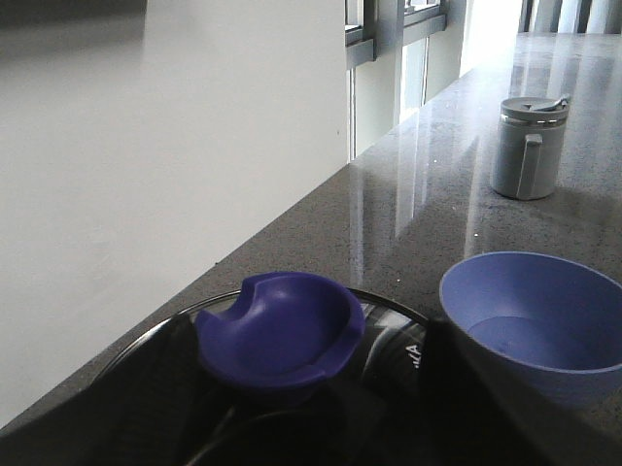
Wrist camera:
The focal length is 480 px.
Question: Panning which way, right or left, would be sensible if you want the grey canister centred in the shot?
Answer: right

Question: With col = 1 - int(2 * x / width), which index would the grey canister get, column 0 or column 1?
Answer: column 0

